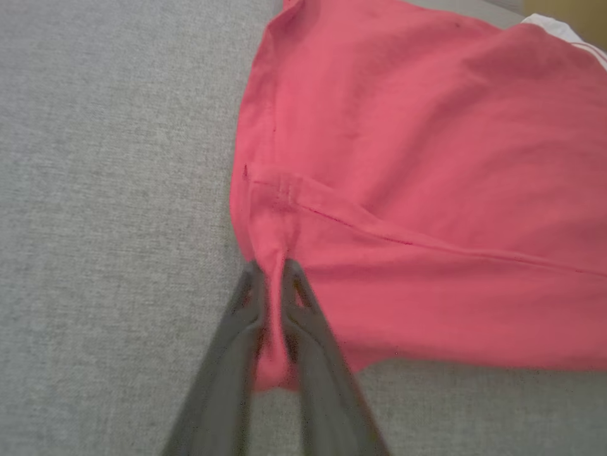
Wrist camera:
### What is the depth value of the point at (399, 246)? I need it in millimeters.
136 millimetres

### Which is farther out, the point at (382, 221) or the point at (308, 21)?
the point at (308, 21)

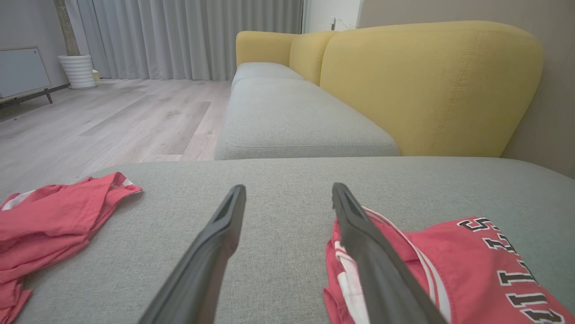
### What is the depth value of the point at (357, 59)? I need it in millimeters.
1022 millimetres

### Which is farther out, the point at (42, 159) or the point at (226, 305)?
the point at (42, 159)

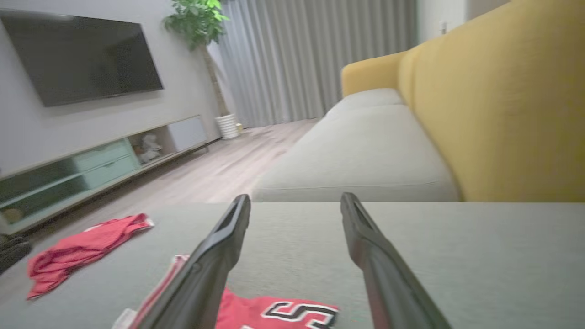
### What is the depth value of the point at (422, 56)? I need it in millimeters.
1076 millimetres

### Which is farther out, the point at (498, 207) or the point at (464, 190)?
the point at (464, 190)

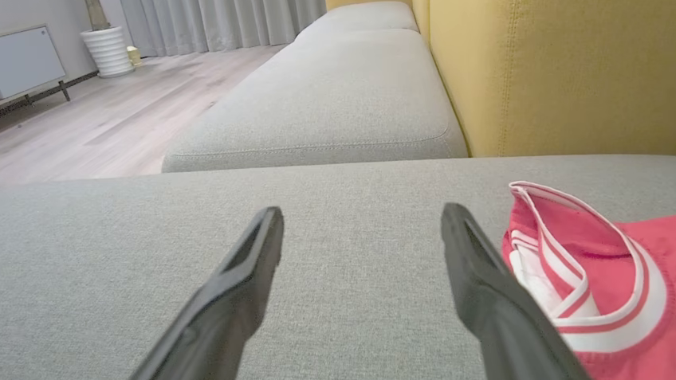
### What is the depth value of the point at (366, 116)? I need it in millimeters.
701 millimetres

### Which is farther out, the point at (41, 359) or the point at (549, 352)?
the point at (41, 359)

